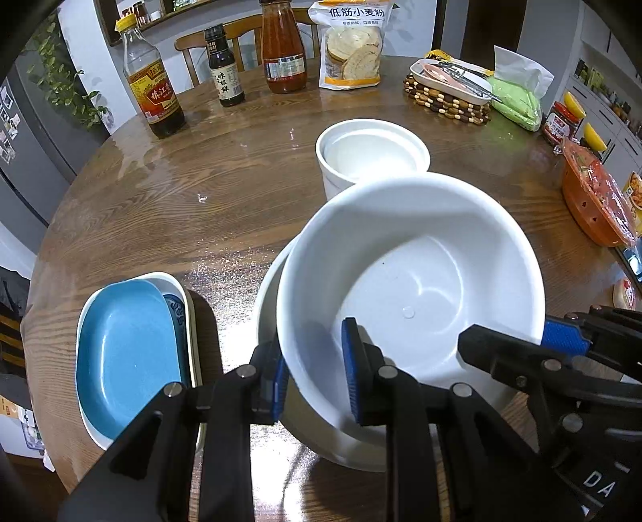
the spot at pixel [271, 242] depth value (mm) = 201
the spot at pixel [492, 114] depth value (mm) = 317
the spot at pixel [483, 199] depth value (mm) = 89
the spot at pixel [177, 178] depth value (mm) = 254
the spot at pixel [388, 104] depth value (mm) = 311
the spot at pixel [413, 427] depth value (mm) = 52
